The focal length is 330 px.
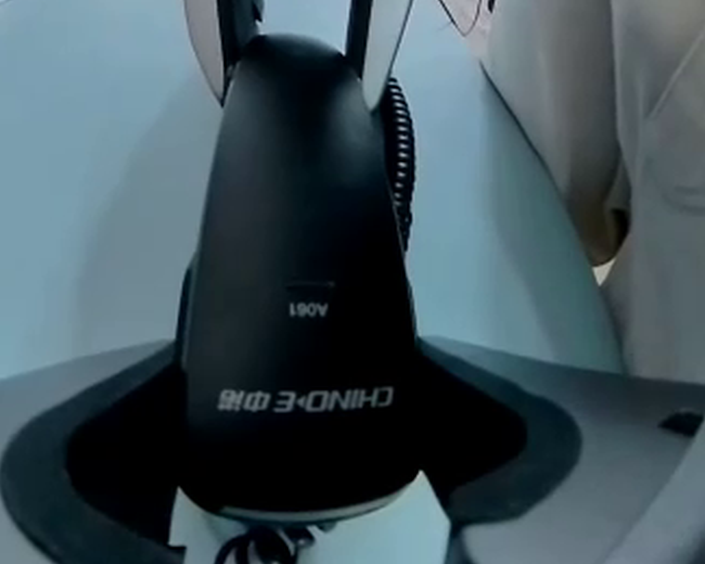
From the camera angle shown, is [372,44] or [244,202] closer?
[244,202]

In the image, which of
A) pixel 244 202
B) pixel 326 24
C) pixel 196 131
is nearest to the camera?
pixel 244 202

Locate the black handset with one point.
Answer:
(296, 211)

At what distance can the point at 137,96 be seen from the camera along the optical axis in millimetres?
145

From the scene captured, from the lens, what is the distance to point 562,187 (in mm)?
173

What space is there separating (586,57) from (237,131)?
17.2cm

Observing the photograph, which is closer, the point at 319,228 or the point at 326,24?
the point at 319,228

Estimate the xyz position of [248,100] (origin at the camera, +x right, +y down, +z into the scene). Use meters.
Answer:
(-0.040, -0.069, 0.109)

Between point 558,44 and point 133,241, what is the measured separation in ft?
0.766

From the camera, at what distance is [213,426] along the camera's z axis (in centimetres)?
7.7

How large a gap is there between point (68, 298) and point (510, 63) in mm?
273

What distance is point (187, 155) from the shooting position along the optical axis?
0.458 ft

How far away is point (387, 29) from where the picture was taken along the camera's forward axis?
0.118m

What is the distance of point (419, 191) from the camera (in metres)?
0.159

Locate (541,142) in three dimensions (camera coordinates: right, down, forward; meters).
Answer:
(0.116, -0.076, 0.176)

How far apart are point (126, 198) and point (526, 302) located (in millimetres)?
189

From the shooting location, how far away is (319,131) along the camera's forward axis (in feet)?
0.364

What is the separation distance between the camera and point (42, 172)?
0.118m
